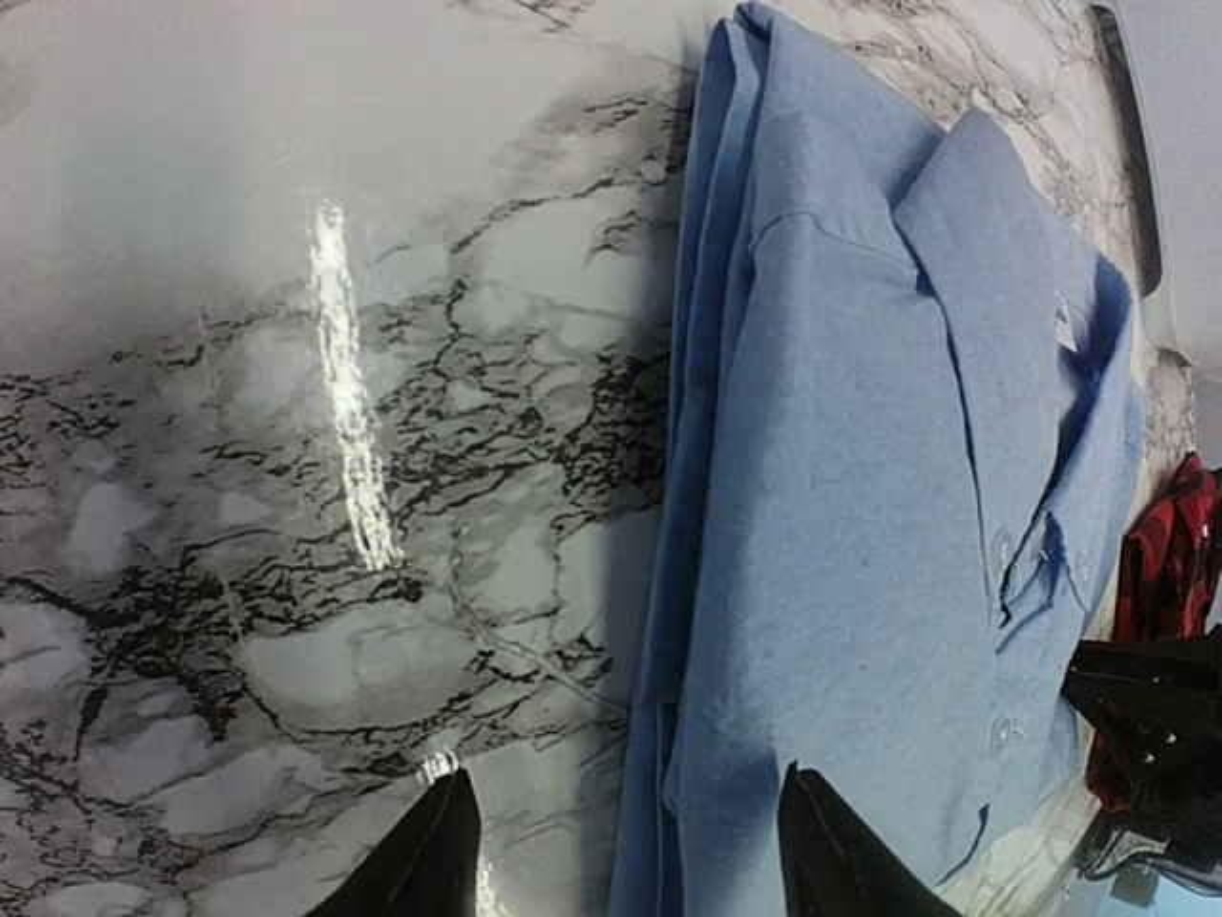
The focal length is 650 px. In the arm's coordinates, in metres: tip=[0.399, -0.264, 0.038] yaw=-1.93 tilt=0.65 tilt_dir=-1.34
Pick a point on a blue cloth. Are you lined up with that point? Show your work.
Blue cloth: at (905, 459)
Spot straight below the gripper: (548, 734)
Gap right in the picture: about 0.066 m
Gap up in the picture: about 0.052 m
Picture right, in the arm's axes = (cos(yaw), sin(yaw)) = (cos(-1.93), sin(-1.93)) = (-0.352, -0.936)
Picture up, in the arm's axes = (-sin(yaw), cos(yaw)) = (0.936, -0.352)
Move = gap right * picture right + gap up * picture up = 0.066 * (-0.352, -0.936) + 0.052 * (0.936, -0.352) = (0.025, -0.080) m
Target = tip + move = (0.399, -0.264) + (0.025, -0.080) = (0.424, -0.344) m
Distance to move = sqrt(0.025^2 + (-0.080)^2) = 0.084 m
Lined up (within 0.02 m)? 0.084 >= 0.02, so no
